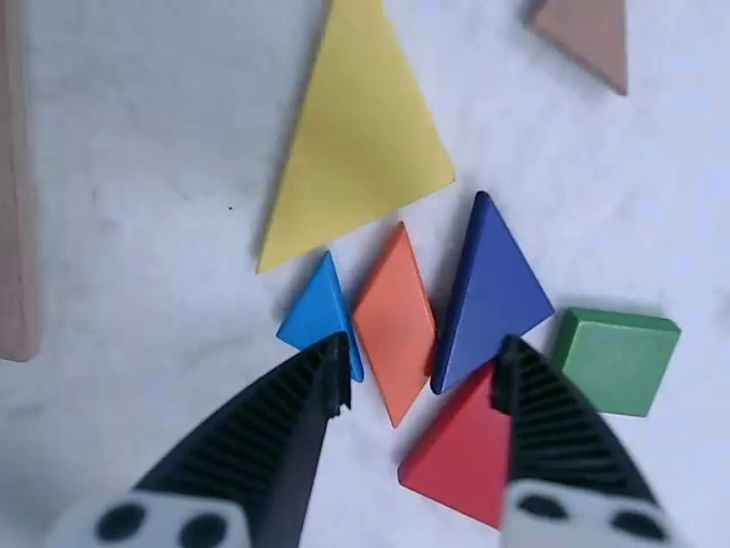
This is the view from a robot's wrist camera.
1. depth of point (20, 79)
Estimated at 141 millimeters.
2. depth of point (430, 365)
Estimated at 170 millimeters.
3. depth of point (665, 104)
Estimated at 139 millimeters.
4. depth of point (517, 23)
Estimated at 134 millimeters.
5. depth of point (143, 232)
Estimated at 164 millimeters.
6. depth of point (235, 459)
Estimated at 88 millimeters.
